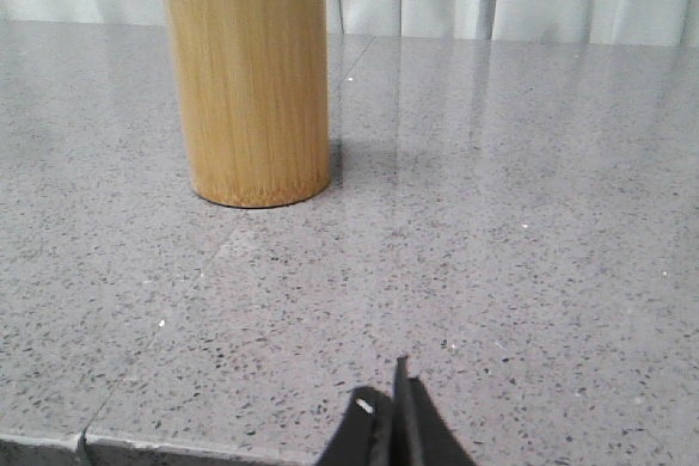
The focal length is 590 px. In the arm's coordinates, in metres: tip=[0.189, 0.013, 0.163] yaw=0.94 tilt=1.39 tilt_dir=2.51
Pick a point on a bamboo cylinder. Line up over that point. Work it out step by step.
Bamboo cylinder: pixel (247, 51)
Where the gripper would land: below the image
Offset right in the image ≈ -0.064 m
Offset up in the image ≈ 0.207 m
Image right, in the arm's axes = (cos(yaw), sin(yaw)) = (cos(0.94), sin(0.94)) = (0.590, 0.808)
Image up, in the arm's axes = (-sin(yaw), cos(yaw)) = (-0.808, 0.590)
Move = offset right × image right + offset up × image up = -0.064 × (0.590, 0.808) + 0.207 × (-0.808, 0.590) = (-0.205, 0.070) m
Goal = tip + move = (0.189, 0.013) + (-0.205, 0.070) = (-0.016, 0.083) m
Length of the move = √((-0.205)² + 0.070²) = 0.217 m
Already lined up (within 0.02 m)? 0.217 ≥ 0.02, so no
